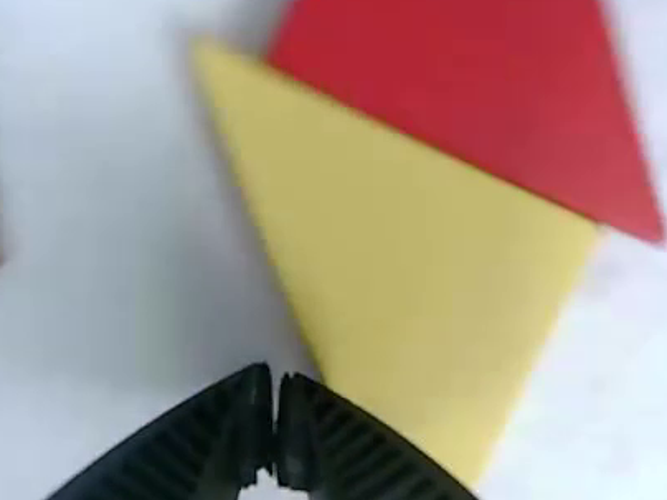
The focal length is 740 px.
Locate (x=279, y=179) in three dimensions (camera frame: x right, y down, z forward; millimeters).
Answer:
(-9, -12, 126)

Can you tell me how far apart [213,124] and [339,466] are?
0.06 metres

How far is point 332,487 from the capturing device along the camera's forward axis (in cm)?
9.8

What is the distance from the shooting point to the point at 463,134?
0.13 metres

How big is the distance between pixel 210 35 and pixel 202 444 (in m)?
0.07

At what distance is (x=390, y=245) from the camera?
13.0cm

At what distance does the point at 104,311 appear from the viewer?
0.13 meters

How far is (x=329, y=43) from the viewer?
122 millimetres

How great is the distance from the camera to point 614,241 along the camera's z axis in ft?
0.43

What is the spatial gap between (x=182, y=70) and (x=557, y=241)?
71 mm

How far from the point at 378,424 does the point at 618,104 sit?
6.6 centimetres

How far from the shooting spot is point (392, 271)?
0.13 metres

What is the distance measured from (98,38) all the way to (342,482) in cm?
8.1

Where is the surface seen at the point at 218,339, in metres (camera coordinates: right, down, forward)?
(-0.021, 0.016, 0.134)

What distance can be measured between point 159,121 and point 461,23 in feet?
0.17

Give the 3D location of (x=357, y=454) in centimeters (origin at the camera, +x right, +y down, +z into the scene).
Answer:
(0.3, 2.9, 10.5)

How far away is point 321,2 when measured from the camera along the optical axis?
12.1cm

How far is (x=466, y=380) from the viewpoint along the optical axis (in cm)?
13.5
